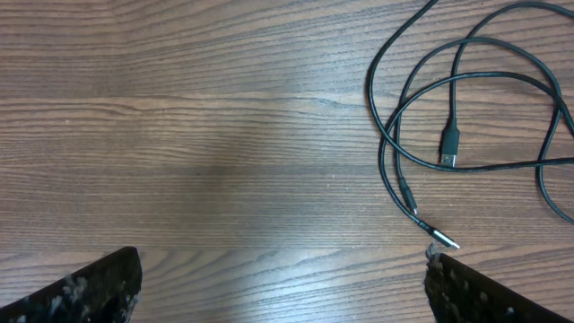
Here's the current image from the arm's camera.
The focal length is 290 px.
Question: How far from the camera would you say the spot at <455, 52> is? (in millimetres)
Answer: About 285 millimetres

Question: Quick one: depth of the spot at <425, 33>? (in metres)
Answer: About 0.282 metres

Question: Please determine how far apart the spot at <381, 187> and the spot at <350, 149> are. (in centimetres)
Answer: About 5.2 centimetres

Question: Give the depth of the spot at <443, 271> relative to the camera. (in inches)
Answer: About 3.4 inches

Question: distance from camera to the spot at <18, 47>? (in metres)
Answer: About 0.283 metres

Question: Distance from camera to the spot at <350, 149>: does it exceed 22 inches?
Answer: No

